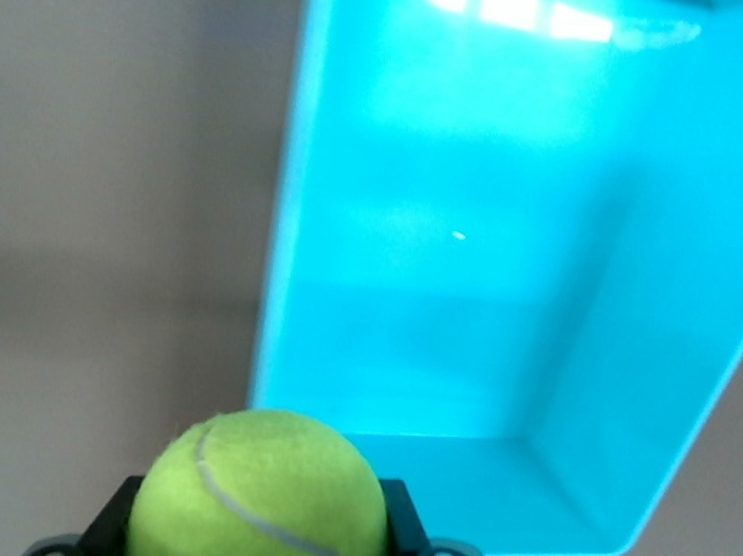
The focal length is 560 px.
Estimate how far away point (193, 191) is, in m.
0.30
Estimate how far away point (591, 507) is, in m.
0.36
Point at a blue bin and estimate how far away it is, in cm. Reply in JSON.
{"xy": [513, 292], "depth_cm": 36.4}
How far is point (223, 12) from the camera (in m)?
0.27
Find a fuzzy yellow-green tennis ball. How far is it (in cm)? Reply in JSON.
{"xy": [255, 542], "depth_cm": 11.9}
